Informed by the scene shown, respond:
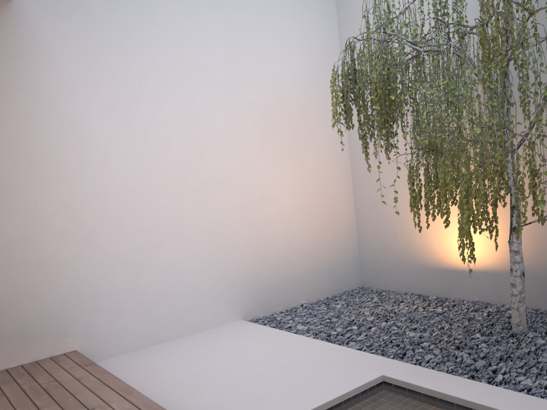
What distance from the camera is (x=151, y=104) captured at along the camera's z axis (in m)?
4.44

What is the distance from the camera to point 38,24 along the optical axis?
4.07m

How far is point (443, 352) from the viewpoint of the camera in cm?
308

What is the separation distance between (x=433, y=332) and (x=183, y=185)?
7.99 feet

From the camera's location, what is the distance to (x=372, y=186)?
5.23 m

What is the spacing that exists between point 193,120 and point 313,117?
125 cm

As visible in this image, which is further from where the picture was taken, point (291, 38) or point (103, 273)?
point (291, 38)

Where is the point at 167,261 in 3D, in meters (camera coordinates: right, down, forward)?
(-0.84, 0.48, 4.45)

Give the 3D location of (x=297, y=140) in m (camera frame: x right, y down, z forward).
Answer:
(0.24, -0.64, 5.15)

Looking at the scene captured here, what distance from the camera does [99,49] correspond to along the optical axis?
14.0ft

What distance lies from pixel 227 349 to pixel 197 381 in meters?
0.61

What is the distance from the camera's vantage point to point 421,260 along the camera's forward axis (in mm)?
4717

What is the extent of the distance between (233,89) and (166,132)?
742 millimetres

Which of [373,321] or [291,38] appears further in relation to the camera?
[291,38]

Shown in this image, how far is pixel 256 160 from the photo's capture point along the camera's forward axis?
4902 millimetres

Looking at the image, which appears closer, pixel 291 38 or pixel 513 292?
pixel 513 292

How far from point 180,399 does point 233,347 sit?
91cm

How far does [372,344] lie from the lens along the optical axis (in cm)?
354

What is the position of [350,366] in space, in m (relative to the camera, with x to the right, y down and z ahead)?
(0.49, 1.02, 3.08)

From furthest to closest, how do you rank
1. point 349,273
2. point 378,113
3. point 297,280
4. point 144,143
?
point 349,273 > point 297,280 > point 144,143 > point 378,113

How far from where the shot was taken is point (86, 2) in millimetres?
4231

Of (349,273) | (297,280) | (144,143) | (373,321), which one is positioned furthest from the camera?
(349,273)

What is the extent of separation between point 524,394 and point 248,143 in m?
3.37
